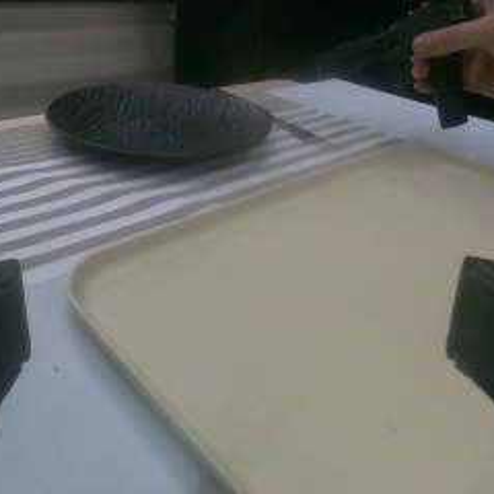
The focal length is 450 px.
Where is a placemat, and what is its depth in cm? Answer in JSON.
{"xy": [11, 194], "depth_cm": 31.3}
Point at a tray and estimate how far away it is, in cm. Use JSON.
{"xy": [266, 311], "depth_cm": 22.5}
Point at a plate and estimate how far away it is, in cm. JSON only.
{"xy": [140, 118], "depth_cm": 44.3}
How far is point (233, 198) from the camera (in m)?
0.331
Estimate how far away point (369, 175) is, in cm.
37.6
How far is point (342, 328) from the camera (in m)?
0.218
